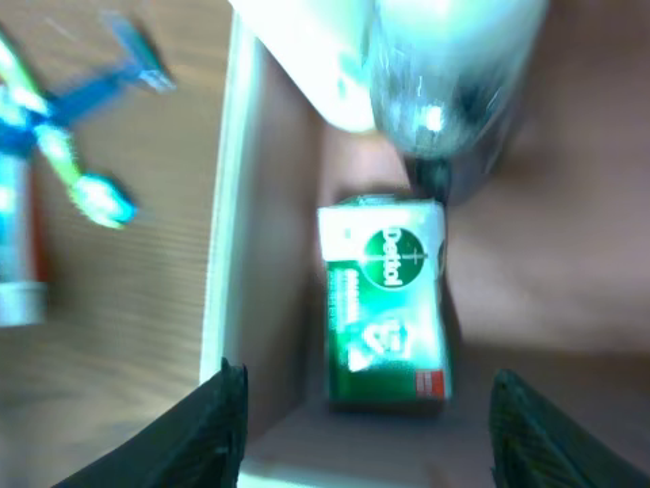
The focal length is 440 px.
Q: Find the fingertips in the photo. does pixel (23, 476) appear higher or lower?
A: Pixel (23, 476) is lower in the photo.
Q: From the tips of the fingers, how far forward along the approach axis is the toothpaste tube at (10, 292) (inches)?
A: Estimated 5.6in.
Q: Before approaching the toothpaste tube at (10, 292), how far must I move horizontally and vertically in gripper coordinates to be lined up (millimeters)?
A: Shift 206mm to the left and 58mm down.
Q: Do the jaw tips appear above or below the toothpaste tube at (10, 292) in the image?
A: In the image, the jaw tips are below the toothpaste tube at (10, 292).
